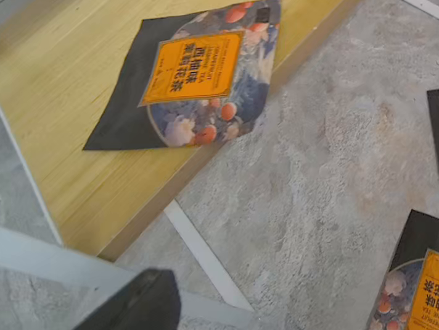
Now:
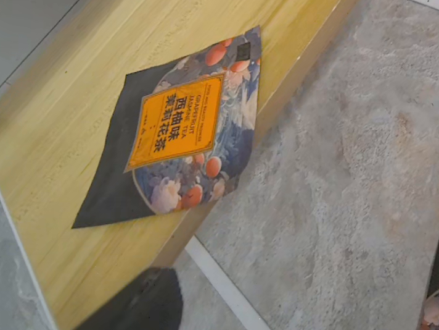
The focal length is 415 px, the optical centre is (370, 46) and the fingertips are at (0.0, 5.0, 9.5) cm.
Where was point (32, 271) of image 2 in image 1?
[36, 186]
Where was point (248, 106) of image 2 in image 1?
[264, 63]
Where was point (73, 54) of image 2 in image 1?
out of view
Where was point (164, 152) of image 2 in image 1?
[181, 93]
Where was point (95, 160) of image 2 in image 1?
[107, 93]
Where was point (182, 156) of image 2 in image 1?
[198, 98]
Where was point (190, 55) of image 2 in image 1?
[210, 11]
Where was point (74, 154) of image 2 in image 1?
[84, 85]
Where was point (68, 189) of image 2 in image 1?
[77, 115]
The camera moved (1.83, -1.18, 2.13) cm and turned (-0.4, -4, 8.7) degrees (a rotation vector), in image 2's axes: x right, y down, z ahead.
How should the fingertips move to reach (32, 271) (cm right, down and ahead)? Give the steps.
Match in image 1: (36, 186)
Lens distortion: small
Corrected for the turn = (36, 186) rotated by (0.4, 4, -8.7) degrees = (105, 220)
Parallax in x = 105 − 32 = 73 px
Pixels from centre = 105 − 370 = -265 px
Depth = (focal length × move right − pixels from centre × move ahead) / parallax = (415 × 1.83 − (-265) × 2.13) / 73 = (759.45 − (-564.45)) / 73 = 1323.9 / 73 = 18.1 cm
Right of the camera ≈ -14.8 cm
Down from the camera ≈ 9.1 cm
Offset = (right, down, depth) − fingertips = (-14.8, 9.1, 18.1) − (0.0, 5.0, 9.5) = (-14.8, 4.1, 8.6) cm
Between the fingers? no
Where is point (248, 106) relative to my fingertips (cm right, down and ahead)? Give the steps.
Match in image 1: (264, 63)
Lens distortion: small
Corrected for the turn = (264, 63) rotated by (0.4, 4, -8.7) degrees = (298, 73)
Parallax in x = 298 − 248 = 50 px
Pixels from centre = 298 − 370 = -72 px
Depth = (focal length × move right − pixels from centre × move ahead) / parallax = (415 × 1.83 − (-72) × 2.13) / 50 = (759.45 − (-153.36)) / 50 = 912.81 / 50 = 18.3 cm
Right of the camera ≈ -5.4 cm
Down from the camera ≈ 2.4 cm
Offset = (right, down, depth) − fingertips = (-5.4, 2.4, 18.3) − (0.0, 5.0, 9.5) = (-5.4, -2.6, 8.8) cm
Between the fingers? no
